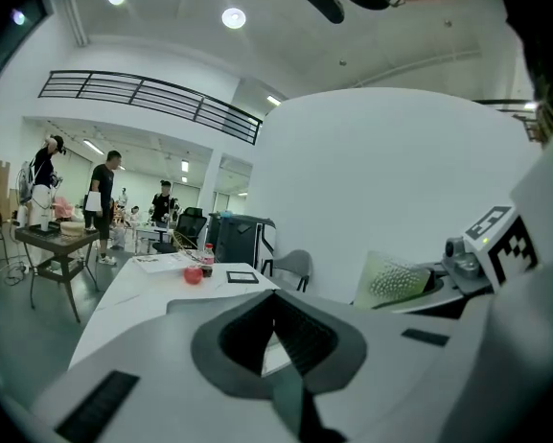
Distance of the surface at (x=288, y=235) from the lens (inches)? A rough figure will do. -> 74 in
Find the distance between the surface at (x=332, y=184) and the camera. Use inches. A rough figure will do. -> 57 in
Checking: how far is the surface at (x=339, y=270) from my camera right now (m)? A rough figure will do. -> 1.24 m
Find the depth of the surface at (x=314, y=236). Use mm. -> 1536 mm
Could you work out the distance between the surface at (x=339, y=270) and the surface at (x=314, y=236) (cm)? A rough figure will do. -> 45 cm
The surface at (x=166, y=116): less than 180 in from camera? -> Yes
